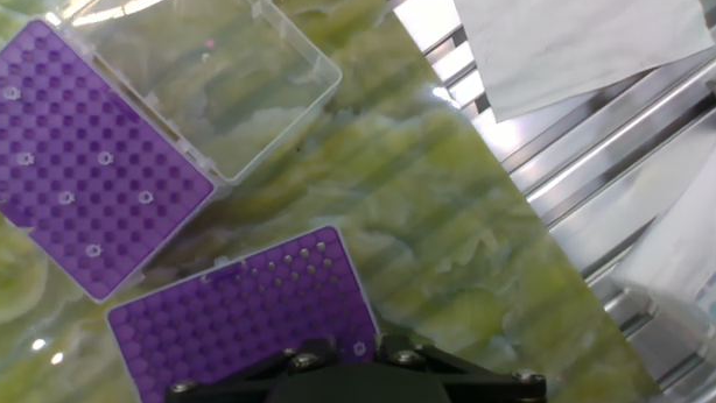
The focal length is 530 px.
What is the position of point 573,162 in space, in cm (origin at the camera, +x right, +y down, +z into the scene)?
(12.8, -2.3, 31.2)

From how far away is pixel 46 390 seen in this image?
30.3cm

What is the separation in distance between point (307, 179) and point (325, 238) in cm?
5.5

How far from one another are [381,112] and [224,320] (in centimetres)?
14.4

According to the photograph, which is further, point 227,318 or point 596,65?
point 596,65

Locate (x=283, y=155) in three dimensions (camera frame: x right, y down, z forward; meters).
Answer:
(-0.043, -0.027, 0.306)

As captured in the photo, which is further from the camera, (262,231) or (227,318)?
(262,231)

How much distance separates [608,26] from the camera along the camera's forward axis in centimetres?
31.1

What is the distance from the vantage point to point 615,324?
31.1 centimetres

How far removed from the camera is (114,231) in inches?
10.16

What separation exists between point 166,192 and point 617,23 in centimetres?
27.2

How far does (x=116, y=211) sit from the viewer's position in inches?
10.16

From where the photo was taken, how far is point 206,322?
261 millimetres

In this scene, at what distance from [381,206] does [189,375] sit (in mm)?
135

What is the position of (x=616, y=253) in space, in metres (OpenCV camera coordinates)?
(0.154, 0.031, 0.314)

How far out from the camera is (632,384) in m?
0.31

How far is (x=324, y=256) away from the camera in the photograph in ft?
0.86

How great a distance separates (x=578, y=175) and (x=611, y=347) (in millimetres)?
104

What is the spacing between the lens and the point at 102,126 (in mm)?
258

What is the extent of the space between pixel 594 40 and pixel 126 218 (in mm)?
277
